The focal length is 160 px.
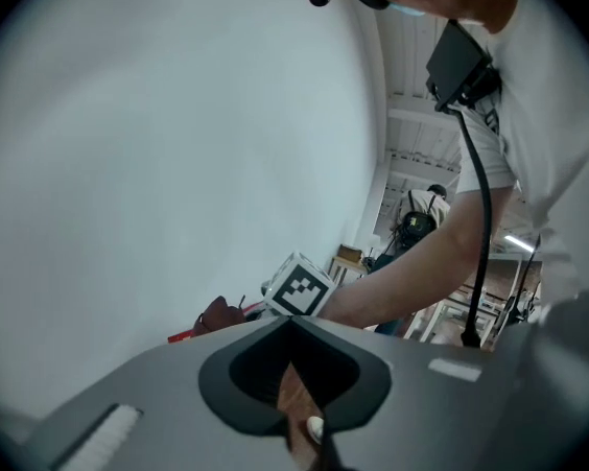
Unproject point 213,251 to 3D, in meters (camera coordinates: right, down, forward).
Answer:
(-0.189, 0.035, 0.343)

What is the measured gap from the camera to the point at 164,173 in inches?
8.64

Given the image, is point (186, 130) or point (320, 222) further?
point (320, 222)

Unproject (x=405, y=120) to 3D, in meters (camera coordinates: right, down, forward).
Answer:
(1.604, -1.708, 1.731)

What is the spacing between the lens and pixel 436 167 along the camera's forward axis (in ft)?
7.538

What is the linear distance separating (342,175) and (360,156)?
0.541 meters

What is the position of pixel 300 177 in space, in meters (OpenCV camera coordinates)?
(0.021, -0.218, 0.569)

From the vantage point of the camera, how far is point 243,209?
393 mm

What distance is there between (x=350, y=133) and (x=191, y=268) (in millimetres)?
1135

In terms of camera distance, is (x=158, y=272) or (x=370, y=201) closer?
(x=158, y=272)

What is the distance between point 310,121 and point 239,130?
334 mm

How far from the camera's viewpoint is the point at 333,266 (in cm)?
132.3

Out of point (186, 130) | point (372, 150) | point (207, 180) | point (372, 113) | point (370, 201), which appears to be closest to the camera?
point (186, 130)

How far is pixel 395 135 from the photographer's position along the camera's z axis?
6.971ft

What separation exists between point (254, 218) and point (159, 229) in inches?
9.43

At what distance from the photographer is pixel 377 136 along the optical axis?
184.0cm

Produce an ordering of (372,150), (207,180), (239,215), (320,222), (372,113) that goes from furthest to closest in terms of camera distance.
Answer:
(372,150) → (372,113) → (320,222) → (239,215) → (207,180)

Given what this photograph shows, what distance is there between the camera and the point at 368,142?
1.442 metres

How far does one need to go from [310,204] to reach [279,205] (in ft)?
0.770

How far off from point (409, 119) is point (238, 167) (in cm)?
221.8

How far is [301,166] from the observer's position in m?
0.555

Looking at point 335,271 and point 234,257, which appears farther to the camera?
point 335,271

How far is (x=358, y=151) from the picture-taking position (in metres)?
1.206
